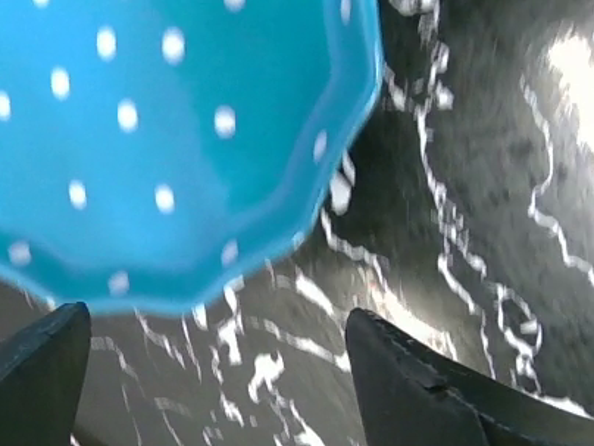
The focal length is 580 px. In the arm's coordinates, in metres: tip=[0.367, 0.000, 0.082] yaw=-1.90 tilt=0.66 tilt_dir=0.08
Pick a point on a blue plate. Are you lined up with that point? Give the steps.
Blue plate: at (121, 83)
Going straight down, the gripper lands at: (261, 271)
Error right in the image: about -0.056 m
Error up in the image: about 0.061 m
Image right, in the arm's axes = (cos(yaw), sin(yaw)) = (cos(-1.90), sin(-1.90)) = (-0.323, -0.946)
Image up, in the arm's axes = (-sin(yaw), cos(yaw)) = (0.946, -0.323)
Move = error right * image right + error up * image up = -0.056 * (-0.323, -0.946) + 0.061 * (0.946, -0.323) = (0.076, 0.033) m
New position = tip + move = (0.367, 0.000) + (0.076, 0.033) = (0.443, 0.033) m
Length of the move = sqrt(0.076^2 + 0.033^2) = 0.083 m
Lined up (within 0.02 m)? 0.083 >= 0.02, so no
